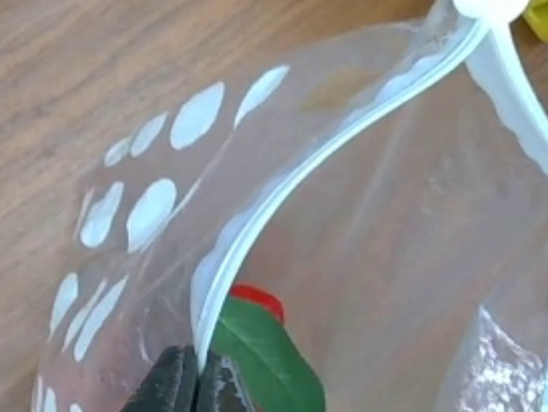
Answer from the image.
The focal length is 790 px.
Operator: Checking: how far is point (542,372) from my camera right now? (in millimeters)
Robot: 221 mm
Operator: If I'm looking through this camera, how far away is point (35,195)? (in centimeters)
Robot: 38.5 cm
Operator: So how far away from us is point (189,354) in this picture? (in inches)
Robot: 5.4 in
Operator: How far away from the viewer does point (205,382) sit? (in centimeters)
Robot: 12.4 cm
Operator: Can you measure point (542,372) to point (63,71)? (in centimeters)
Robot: 28.0 cm
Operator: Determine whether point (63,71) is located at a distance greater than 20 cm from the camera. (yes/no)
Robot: Yes
